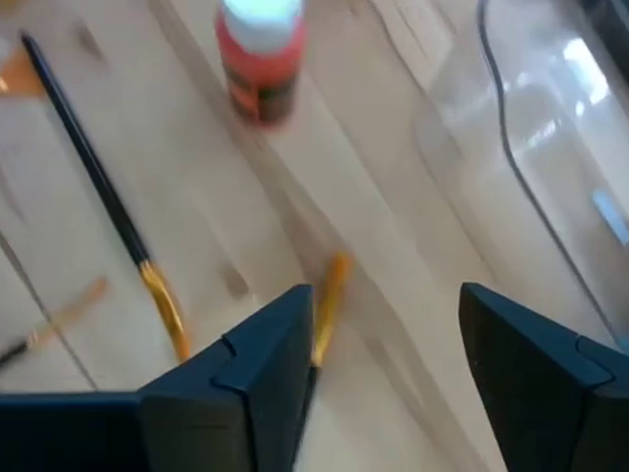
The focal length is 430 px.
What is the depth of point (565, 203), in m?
0.261
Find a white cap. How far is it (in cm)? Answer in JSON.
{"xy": [262, 20], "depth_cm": 13.7}
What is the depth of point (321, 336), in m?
0.226
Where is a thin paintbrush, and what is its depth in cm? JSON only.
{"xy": [150, 270], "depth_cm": 21.2}
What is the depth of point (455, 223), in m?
0.247
